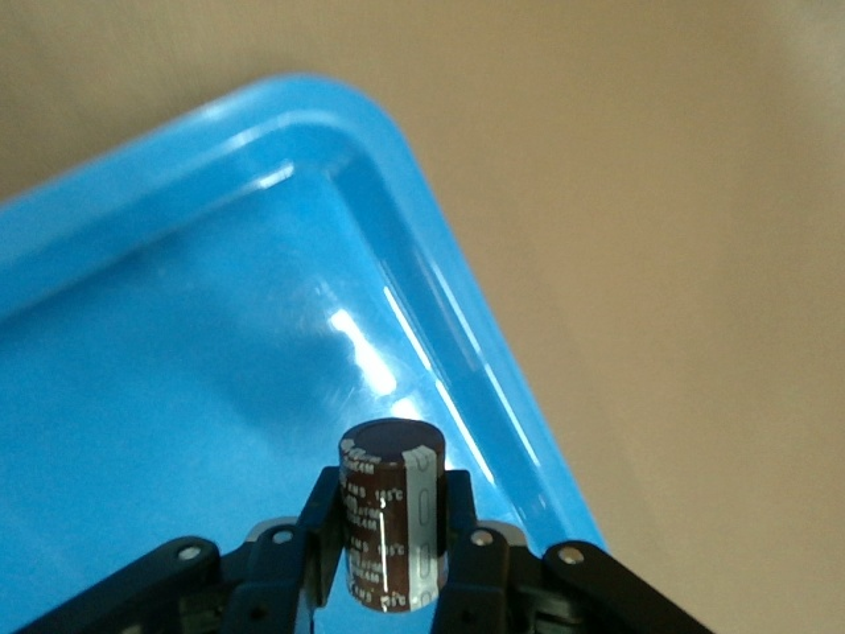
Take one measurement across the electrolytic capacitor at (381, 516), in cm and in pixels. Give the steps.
Real size ≈ 2.6 cm
Opposite edges: (345, 516), (444, 516)
Size in pixels = 444 − 345 = 99 px
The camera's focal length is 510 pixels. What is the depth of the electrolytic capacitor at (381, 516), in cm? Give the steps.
Distance = focal length × real size / size in pixels = 510 × 2.6 / 99 = 13.4 cm
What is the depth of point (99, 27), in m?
0.166
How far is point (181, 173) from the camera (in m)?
0.155
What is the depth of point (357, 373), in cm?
20.9
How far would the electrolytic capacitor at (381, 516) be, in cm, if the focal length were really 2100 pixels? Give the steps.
Distance = focal length × real size / size in pixels = 2100 × 2.6 / 99 = 55.2 cm
